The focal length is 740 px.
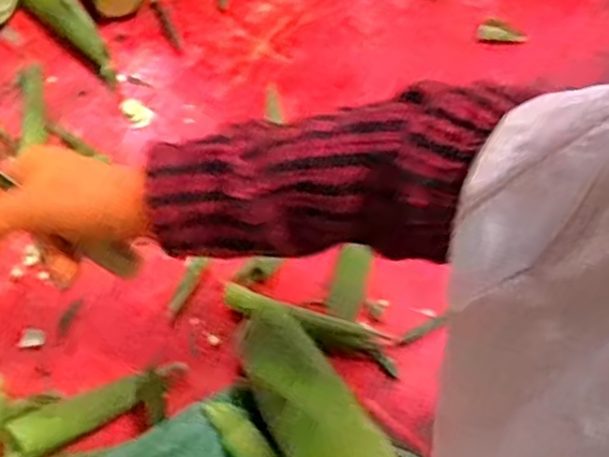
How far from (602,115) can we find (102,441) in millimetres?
445

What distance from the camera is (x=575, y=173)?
0.301 metres

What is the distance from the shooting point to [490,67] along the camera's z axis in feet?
2.621

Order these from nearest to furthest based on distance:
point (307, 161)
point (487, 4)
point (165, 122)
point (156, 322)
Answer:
point (307, 161), point (156, 322), point (165, 122), point (487, 4)

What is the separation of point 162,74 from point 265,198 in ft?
1.218

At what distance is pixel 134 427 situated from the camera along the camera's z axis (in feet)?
1.922

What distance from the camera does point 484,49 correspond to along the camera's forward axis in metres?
0.803

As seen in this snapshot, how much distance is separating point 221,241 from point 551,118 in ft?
0.695

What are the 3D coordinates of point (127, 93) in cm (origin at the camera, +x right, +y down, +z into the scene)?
(-18.6, -14.1, 75.9)

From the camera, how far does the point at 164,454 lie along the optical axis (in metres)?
0.551

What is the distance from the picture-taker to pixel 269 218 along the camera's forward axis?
1.513ft

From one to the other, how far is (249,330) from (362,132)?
21.6 cm

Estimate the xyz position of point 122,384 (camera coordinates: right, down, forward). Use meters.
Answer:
(-0.151, 0.130, 0.593)

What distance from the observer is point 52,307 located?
638 mm

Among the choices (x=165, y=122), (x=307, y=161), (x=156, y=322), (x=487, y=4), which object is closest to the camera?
(x=307, y=161)

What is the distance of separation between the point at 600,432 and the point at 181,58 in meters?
0.624

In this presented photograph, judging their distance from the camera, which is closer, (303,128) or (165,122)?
(303,128)

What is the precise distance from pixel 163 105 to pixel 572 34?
0.426 metres

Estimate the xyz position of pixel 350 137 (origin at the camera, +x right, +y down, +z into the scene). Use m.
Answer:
(0.025, -0.052, 0.439)

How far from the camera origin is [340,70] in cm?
79.0

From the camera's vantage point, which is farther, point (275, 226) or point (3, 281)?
point (3, 281)

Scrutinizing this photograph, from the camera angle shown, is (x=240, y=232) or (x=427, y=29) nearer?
(x=240, y=232)

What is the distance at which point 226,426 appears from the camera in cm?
55.7
